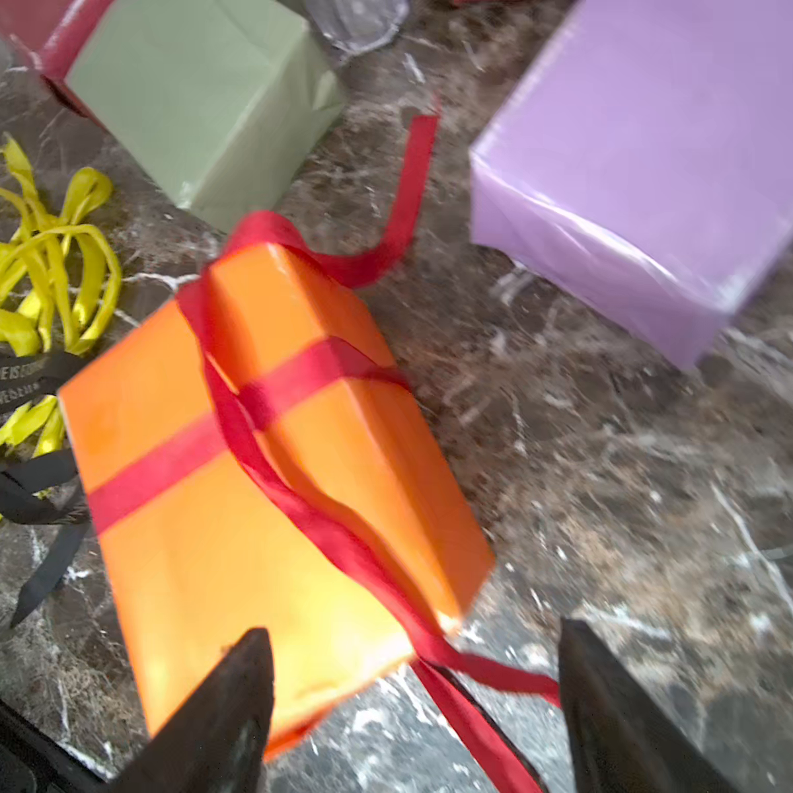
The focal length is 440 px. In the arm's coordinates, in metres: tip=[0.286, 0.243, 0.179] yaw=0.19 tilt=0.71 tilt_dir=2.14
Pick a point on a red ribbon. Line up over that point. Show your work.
Red ribbon: pixel (264, 398)
Where the gripper would land: (507, 546)
Gap right in the image ≈ -0.084 m
Gap up in the image ≈ 0.064 m
Image right, in the arm's axes = (cos(yaw), sin(yaw)) = (cos(0.19), sin(0.19)) = (0.982, 0.189)
Image up, in the arm's axes = (-sin(yaw), cos(yaw)) = (-0.189, 0.982)
Move = gap right × image right + gap up × image up = -0.084 × (0.982, 0.189) + 0.064 × (-0.189, 0.982) = (-0.095, 0.047) m
Target = tip + move = (0.286, 0.243) + (-0.095, 0.047) = (0.191, 0.290) m
Distance to move = √((-0.095)² + 0.047²) = 0.106 m
Lined up before moving (within 0.02 m)? 0.106 ≥ 0.02, so no
